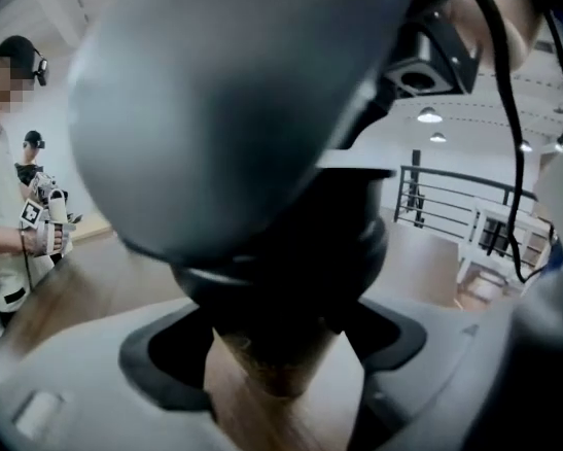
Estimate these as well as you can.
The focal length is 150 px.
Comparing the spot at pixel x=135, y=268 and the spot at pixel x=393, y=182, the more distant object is the spot at pixel x=393, y=182.
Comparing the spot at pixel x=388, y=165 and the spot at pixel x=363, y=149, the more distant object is the spot at pixel x=388, y=165.
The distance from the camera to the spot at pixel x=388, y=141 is 3.5 m.
